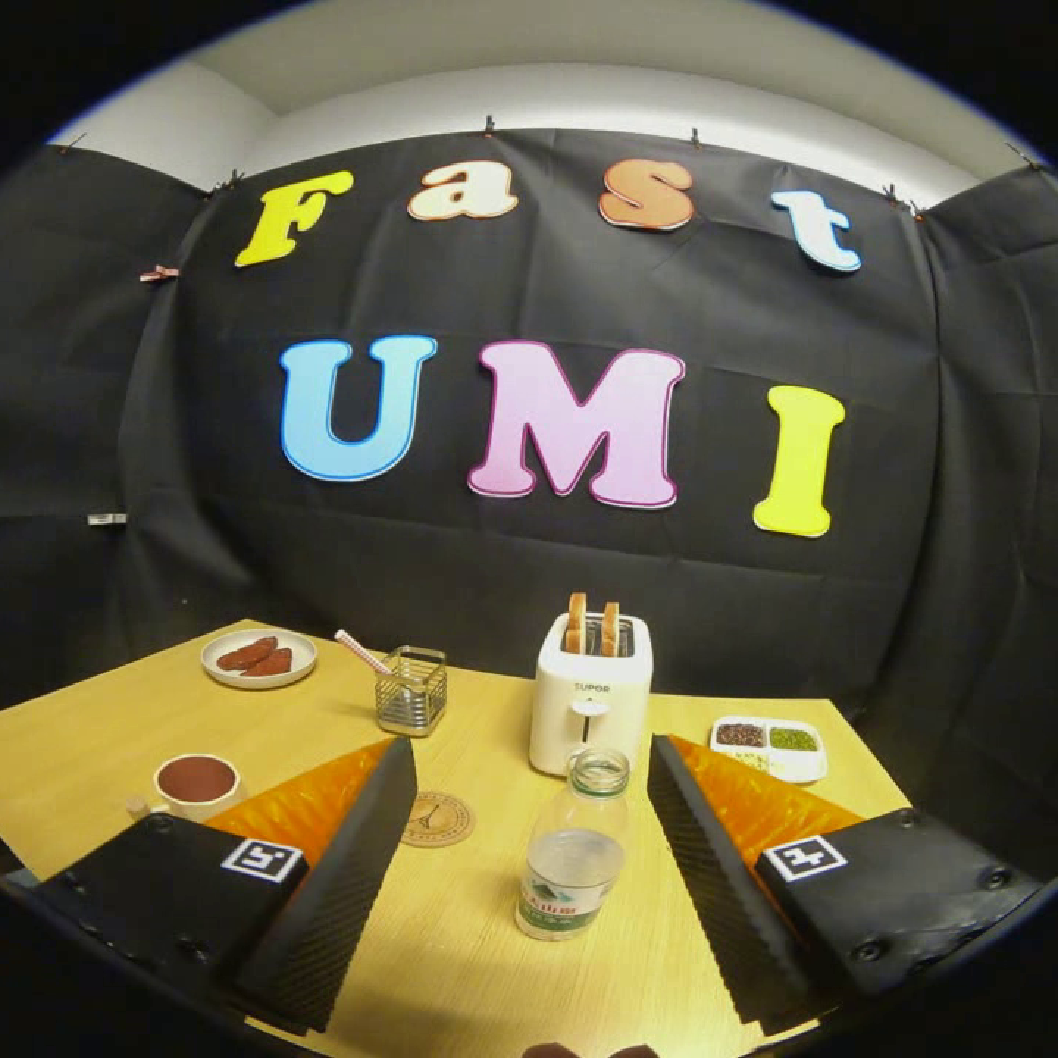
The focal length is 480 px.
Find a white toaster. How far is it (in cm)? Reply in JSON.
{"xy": [588, 688], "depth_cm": 45.4}
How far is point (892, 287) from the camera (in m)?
0.67
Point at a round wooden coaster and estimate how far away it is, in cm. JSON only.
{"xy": [438, 825], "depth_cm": 37.5}
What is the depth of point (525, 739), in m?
0.56
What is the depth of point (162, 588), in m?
0.94
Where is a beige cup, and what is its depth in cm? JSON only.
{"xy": [196, 781], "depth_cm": 27.8}
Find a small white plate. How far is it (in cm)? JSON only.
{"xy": [222, 644], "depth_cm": 68.1}
